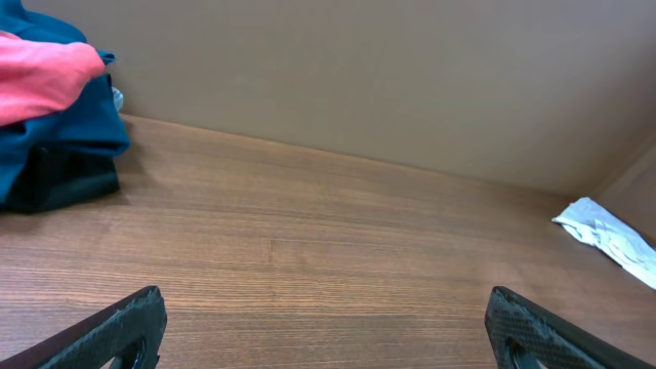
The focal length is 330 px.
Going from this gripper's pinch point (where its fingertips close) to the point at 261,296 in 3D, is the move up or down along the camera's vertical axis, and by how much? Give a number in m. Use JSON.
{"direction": "down", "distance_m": 0.071}

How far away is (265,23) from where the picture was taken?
1.643ft

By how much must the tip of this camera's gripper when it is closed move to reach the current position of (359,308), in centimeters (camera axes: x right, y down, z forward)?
(3.2, 9.0, 23.9)

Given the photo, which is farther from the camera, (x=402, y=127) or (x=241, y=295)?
(x=402, y=127)

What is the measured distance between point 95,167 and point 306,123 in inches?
13.60

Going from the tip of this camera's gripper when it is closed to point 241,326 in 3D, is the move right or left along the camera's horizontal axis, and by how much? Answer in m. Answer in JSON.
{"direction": "left", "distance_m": 0.072}

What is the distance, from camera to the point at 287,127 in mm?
610

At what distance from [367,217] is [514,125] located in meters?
0.438

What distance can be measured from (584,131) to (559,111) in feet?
0.361

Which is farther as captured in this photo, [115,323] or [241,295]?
[241,295]

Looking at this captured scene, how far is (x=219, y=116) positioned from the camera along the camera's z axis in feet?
1.880

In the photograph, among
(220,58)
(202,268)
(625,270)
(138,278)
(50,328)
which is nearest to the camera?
(50,328)

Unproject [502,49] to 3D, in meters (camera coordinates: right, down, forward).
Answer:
(0.314, -0.245, 0.595)

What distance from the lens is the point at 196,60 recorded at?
0.514 m

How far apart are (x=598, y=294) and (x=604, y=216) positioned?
0.412 metres

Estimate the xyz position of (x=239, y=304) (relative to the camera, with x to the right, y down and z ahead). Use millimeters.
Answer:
(-80, 107, 297)

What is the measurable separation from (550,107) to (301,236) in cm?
61.7

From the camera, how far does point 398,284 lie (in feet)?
1.254

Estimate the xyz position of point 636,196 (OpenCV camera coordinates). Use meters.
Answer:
(0.768, 0.027, 0.823)

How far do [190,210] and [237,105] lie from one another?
247 mm

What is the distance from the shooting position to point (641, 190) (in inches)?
32.03

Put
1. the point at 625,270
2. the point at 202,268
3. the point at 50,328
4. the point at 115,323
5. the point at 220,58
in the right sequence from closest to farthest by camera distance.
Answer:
the point at 115,323 → the point at 50,328 → the point at 202,268 → the point at 220,58 → the point at 625,270

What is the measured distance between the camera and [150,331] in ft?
0.286

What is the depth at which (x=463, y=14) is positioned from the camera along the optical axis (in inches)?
21.52

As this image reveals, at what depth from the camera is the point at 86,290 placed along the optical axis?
26.6 cm

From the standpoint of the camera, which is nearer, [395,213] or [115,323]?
[115,323]

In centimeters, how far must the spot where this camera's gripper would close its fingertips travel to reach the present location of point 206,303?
22.9
